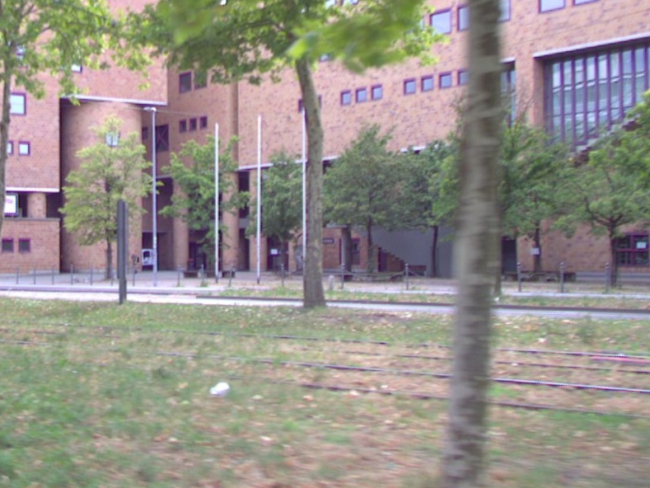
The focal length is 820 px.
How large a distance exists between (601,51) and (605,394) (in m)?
43.9

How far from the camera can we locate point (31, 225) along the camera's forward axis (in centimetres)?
5413

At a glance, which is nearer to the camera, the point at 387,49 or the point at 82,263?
the point at 387,49

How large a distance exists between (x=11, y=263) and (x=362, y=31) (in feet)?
174

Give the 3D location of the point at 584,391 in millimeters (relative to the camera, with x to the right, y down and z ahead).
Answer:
(2361, 1355, 8548)

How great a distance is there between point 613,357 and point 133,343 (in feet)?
21.2

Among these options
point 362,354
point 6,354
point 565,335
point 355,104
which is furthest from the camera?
point 355,104

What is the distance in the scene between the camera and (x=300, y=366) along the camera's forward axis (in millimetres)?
9926

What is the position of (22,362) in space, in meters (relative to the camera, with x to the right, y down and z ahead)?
(-3.62, 1.40, 9.48)

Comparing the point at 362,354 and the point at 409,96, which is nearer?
the point at 362,354

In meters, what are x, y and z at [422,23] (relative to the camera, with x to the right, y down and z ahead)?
(0.49, -1.14, 4.60)

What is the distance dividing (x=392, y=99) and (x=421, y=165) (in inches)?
406

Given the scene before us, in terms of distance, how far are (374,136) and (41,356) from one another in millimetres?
33523

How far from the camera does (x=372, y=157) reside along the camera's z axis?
40490 millimetres

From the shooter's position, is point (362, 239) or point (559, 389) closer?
point (559, 389)

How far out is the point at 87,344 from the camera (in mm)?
11927

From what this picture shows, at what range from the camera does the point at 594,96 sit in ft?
162

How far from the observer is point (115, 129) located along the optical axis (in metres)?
58.1

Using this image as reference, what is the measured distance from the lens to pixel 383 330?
47.8 ft

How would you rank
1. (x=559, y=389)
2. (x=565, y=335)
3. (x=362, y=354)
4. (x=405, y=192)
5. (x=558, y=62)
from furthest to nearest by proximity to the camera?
(x=558, y=62), (x=405, y=192), (x=565, y=335), (x=362, y=354), (x=559, y=389)

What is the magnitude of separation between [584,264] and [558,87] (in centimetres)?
1028

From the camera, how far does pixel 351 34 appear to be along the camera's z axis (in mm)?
4888

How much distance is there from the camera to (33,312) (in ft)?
61.4
